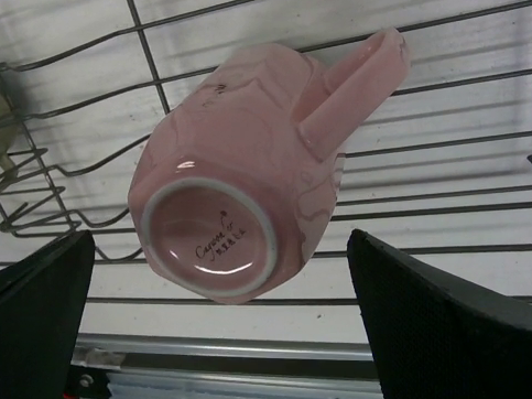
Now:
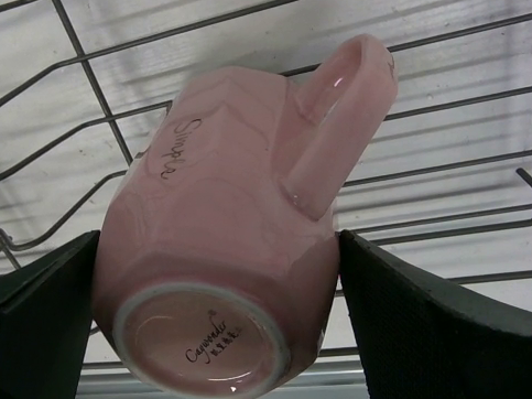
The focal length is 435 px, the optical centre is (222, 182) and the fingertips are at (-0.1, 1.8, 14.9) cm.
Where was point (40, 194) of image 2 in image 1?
[92, 154]
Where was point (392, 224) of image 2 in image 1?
[403, 199]
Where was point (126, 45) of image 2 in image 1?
[175, 18]
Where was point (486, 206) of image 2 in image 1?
[492, 186]
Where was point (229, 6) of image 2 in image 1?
out of view
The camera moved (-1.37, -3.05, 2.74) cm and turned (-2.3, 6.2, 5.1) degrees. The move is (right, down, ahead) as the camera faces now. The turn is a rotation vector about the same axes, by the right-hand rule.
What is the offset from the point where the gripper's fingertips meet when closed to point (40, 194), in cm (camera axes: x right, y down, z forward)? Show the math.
Match in image 1: (92, 154)
Lens distortion: small
Without the rotation = (92, 154) rotated by (2.3, -6.2, -5.1) degrees = (35, 149)
Disparity in y = 149 - 194 = -45 px
Pixels from centre = 149 - 182 = -33 px
Depth = (focal length · move down - pixels from centre · move ahead) / disparity = (435 · (-3.05) - (-33) · 2.74) / (-45) = (-1326.75 - (-90.42)) / (-45) = -1236.33 / (-45) = 27.5 cm
Right of the camera = (x - centre x) · depth / focal length = (40 - 222) · 27.5 / 435 = -11.5 cm
Down from the camera = (y - centre y) · depth / focal length = (194 - 182) · 27.5 / 435 = 0.8 cm
Offset = (right, down, depth) - fingertips = (-11.5, 0.8, 27.5) - (-0.1, 1.8, 14.9) = (-11.4, -1.0, 12.6) cm
Is that point where the fingertips would close? no
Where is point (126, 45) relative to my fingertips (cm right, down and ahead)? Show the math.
Match in image 1: (175, 18)
Lens distortion: small
Without the rotation = (175, 18) rotated by (2.3, -6.2, -5.1) degrees = (110, 1)
Disparity in y = 1 - 45 = -44 px
Pixels from centre = 1 - 182 = -181 px
Depth = (focal length · move down - pixels from centre · move ahead) / disparity = (435 · (-3.05) - (-181) · 2.74) / (-44) = (-1326.75 - (-495.94)) / (-44) = -830.81 / (-44) = 18.9 cm
Right of the camera = (x - centre x) · depth / focal length = (126 - 222) · 18.9 / 435 = -4.2 cm
Down from the camera = (y - centre y) · depth / focal length = (45 - 182) · 18.9 / 435 = -6.0 cm
Offset = (right, down, depth) - fingertips = (-4.2, -6.0, 18.9) - (-0.1, 1.8, 14.9) = (-4.1, -7.8, 4.0) cm
Is that point where the fingertips would close? no
